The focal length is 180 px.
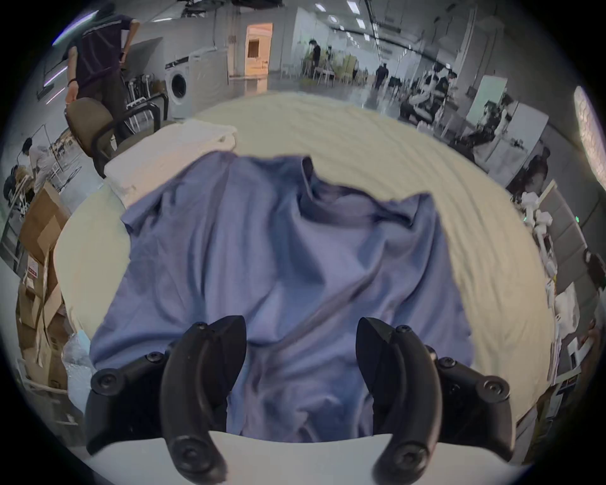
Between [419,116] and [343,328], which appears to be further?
[419,116]

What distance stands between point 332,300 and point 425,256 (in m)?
0.136

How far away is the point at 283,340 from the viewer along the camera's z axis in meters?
0.137

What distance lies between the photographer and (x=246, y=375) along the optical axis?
0.119 metres

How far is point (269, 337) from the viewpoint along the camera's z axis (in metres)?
0.136

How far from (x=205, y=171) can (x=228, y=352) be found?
0.252 m

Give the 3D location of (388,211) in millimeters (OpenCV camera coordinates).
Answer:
(113, -42, 221)

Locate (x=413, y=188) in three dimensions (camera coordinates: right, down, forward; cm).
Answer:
(22.1, -10.9, 30.7)

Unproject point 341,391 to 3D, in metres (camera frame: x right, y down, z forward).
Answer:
(0.033, 0.133, 0.122)

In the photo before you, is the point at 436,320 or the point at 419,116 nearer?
the point at 436,320

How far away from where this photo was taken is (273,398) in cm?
11.4

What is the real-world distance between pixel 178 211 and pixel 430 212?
35.7cm

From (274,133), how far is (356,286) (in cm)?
37.4

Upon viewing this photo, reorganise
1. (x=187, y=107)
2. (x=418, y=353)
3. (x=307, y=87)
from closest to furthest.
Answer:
(x=418, y=353), (x=187, y=107), (x=307, y=87)

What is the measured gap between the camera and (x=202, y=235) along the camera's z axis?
184 millimetres

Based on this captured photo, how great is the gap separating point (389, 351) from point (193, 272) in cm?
18.4

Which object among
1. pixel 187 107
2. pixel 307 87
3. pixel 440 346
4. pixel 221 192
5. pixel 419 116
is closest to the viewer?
pixel 440 346

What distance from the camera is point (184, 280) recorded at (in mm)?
160

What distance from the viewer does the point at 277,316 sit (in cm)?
14.7

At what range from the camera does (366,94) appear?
11.532 feet

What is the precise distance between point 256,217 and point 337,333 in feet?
0.508

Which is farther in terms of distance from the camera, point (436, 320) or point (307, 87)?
point (307, 87)

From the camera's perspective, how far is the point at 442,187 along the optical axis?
0.344 metres
